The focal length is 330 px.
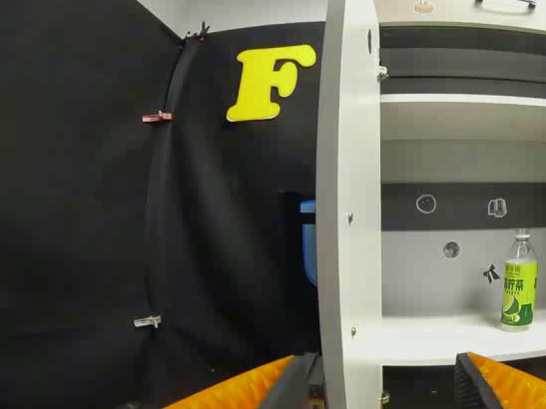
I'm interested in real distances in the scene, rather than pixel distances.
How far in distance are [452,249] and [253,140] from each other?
2.282 feet

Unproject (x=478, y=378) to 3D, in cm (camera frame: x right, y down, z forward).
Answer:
(7.8, 8.5, 9.4)

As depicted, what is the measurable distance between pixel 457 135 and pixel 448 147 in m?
0.047

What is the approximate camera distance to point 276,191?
3.177 feet

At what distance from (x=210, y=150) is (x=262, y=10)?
2.243 ft

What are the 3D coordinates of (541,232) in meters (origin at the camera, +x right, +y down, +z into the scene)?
(0.604, 0.077, 0.538)

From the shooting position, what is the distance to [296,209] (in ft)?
3.101

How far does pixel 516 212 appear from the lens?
1.856 ft

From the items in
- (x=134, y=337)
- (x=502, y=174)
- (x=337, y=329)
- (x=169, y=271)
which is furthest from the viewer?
(x=169, y=271)

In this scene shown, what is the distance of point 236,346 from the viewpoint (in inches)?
38.59

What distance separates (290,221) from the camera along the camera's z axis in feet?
3.113

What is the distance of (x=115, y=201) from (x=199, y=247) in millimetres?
323

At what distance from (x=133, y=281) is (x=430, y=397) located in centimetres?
89.0

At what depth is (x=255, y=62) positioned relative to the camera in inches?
40.79

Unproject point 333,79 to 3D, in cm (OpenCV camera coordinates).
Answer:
(3.7, -9.9, 20.5)

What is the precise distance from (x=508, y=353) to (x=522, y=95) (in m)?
0.660

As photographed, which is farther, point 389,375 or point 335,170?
point 389,375

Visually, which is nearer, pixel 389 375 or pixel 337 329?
pixel 337 329

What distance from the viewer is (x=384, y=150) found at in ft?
2.262

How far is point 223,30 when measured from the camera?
3.657ft

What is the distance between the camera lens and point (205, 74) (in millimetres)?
1091

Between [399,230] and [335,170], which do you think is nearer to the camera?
[335,170]

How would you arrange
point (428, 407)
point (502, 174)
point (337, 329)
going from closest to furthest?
point (337, 329) < point (428, 407) < point (502, 174)
